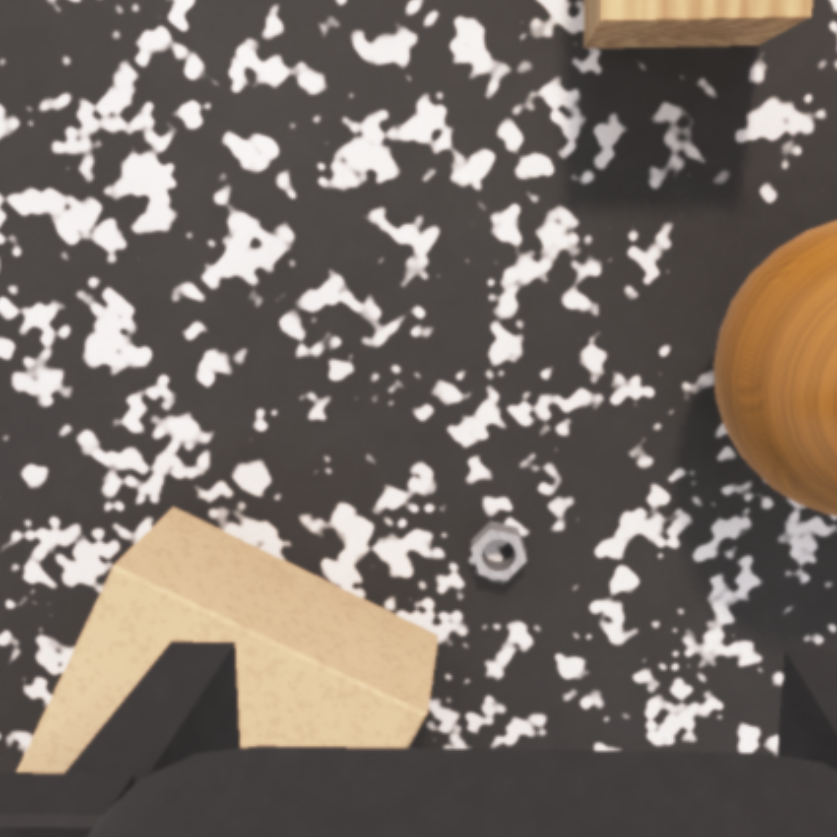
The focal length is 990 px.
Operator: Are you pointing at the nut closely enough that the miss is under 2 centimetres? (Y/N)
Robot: Y.
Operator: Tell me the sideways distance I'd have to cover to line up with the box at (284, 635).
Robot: About 5.2 centimetres to the left.
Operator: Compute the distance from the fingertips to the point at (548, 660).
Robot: It measures 10.3 centimetres.
